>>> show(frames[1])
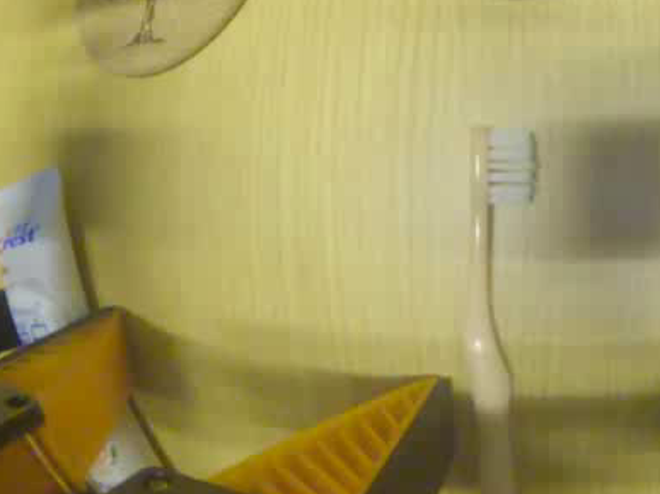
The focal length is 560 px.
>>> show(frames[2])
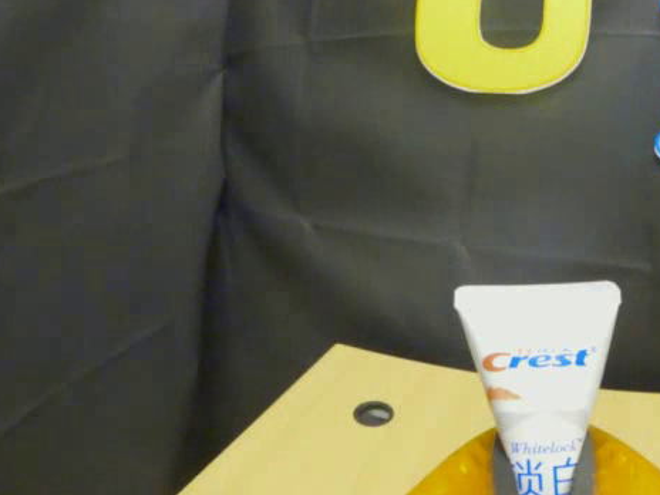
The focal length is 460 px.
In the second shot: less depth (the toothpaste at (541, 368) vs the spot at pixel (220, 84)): The toothpaste at (541, 368).
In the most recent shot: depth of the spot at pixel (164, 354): 98.2 cm.
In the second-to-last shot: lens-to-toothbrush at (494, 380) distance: 14.7 cm.
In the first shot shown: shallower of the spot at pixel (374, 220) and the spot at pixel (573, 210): The spot at pixel (573, 210).
